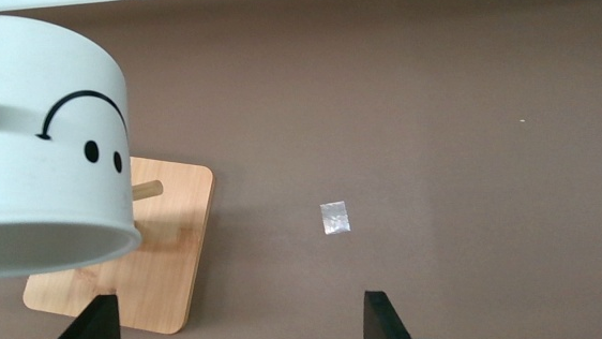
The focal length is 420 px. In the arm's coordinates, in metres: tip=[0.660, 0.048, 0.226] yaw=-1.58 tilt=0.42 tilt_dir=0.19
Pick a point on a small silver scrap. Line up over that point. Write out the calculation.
Small silver scrap: at (335, 218)
Spot straight below the gripper: (282, 291)
Error right in the image ≈ 0.053 m
Error up in the image ≈ 0.067 m
Image right, in the arm's axes = (cos(yaw), sin(yaw)) = (cos(-1.58), sin(-1.58)) = (-0.009, -1.000)
Image up, in the arm's axes = (-sin(yaw), cos(yaw)) = (1.000, -0.009)
Move = error right * image right + error up * image up = 0.053 * (-0.009, -1.000) + 0.067 * (1.000, -0.009) = (0.067, -0.054) m
Target = tip + move = (0.660, 0.048) + (0.067, -0.054) = (0.727, -0.006) m
Length of the move = sqrt(0.067^2 + (-0.054)^2) = 0.086 m
Already lined up (within 0.02 m)? 0.086 >= 0.02, so no
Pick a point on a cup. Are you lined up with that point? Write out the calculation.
Cup: at (21, 151)
Spot straight below the gripper: (282, 291)
Error right in the image ≈ -0.072 m
Error up in the image ≈ 0.051 m
Image right, in the arm's axes = (cos(yaw), sin(yaw)) = (cos(-1.58), sin(-1.58)) = (-0.009, -1.000)
Image up, in the arm's axes = (-sin(yaw), cos(yaw)) = (1.000, -0.009)
Move = error right * image right + error up * image up = -0.072 * (-0.009, -1.000) + 0.051 * (1.000, -0.009) = (0.052, 0.072) m
Target = tip + move = (0.660, 0.048) + (0.052, 0.072) = (0.712, 0.120) m
Length of the move = sqrt(0.052^2 + 0.072^2) = 0.089 m
Lined up (within 0.02 m)? 0.089 >= 0.02, so no
